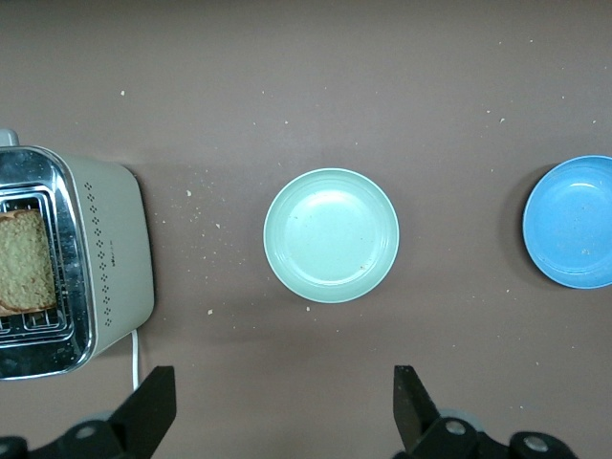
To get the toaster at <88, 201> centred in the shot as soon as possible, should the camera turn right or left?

left

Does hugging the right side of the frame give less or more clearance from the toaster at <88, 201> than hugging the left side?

more

